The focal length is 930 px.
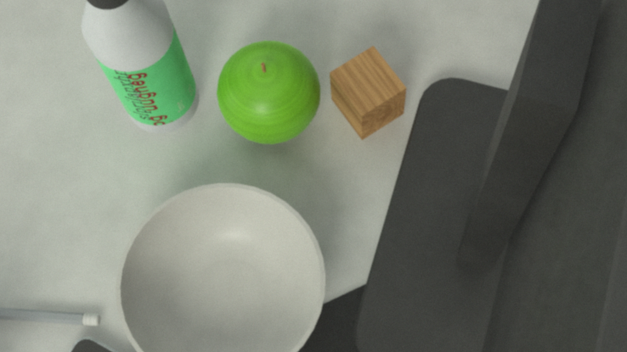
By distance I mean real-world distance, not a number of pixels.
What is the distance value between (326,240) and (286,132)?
0.081m

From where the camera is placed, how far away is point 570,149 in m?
0.376

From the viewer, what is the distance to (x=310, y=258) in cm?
61.8

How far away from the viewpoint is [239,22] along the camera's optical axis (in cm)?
71.9

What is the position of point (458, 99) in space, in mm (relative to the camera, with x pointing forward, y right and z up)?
(675, 105, 56)

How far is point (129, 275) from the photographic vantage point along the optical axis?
0.615m

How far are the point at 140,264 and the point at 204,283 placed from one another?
1.84 inches

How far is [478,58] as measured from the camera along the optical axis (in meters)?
0.699

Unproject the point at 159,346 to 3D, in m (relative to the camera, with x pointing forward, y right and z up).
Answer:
(0.610, -0.100, -0.111)

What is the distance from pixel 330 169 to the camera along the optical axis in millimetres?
674

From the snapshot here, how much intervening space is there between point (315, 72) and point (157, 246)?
16.2 cm

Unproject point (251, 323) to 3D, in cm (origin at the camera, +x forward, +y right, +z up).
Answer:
(63.3, -4.2, -10.0)

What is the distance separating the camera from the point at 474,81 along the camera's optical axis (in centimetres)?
68.2

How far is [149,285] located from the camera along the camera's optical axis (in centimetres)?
63.0

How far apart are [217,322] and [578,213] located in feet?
1.219

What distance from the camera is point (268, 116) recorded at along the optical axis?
24.79 inches

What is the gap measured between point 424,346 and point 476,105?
179 millimetres
